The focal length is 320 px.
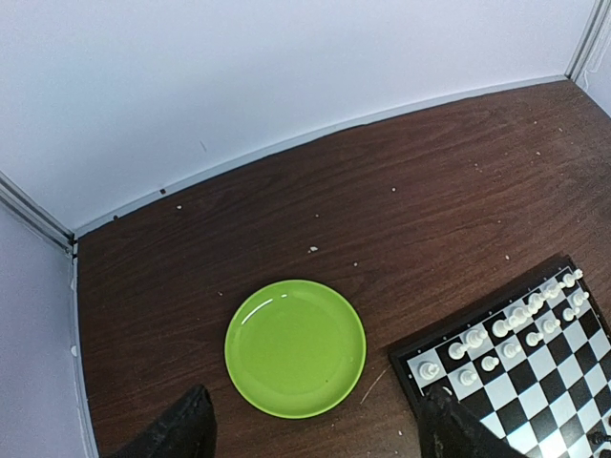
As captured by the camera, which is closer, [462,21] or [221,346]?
[221,346]

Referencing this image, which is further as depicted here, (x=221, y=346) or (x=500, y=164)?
(x=500, y=164)

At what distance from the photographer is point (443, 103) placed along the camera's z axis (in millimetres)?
509

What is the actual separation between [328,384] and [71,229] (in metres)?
0.51

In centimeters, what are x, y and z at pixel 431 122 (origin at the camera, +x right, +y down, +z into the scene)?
(19.4, -19.2, 48.6)

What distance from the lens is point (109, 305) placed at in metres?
0.38

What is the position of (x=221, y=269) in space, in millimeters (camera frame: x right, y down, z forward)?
(-118, 40, 396)

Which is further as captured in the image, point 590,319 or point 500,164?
point 500,164

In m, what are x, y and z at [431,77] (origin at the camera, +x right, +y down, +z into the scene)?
(0.204, -0.277, 0.482)

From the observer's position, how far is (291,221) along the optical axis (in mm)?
419

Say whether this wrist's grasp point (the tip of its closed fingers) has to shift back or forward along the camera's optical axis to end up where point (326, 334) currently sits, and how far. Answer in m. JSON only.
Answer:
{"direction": "forward", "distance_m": 0.244}

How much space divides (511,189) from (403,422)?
353 millimetres

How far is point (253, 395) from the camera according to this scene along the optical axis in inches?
12.07

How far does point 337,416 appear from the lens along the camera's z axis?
0.988ft

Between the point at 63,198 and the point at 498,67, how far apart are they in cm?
82.3

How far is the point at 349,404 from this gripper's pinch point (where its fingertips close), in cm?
24.8

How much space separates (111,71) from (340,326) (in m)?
0.41

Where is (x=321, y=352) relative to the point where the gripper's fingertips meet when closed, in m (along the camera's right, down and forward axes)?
(0.007, 0.069, 0.236)

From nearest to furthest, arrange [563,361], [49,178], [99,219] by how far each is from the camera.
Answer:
[563,361], [49,178], [99,219]

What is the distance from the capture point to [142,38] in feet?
0.95

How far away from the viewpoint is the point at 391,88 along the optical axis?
1.573ft

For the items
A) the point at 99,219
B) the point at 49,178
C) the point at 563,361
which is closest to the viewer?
the point at 563,361

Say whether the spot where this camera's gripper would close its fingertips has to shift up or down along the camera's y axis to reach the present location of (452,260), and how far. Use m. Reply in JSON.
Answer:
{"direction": "up", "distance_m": 0.026}

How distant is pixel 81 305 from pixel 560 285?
652 millimetres

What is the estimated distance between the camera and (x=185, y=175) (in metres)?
0.49

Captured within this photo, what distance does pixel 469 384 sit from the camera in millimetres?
284

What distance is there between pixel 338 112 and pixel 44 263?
0.55m
